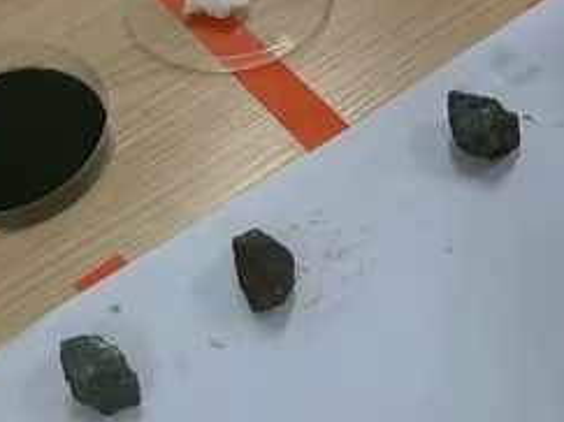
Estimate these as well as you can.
**From this photo, how wide is the dark rock located at column 96, row 369? Reply in plain English.**
Something like 19 mm.

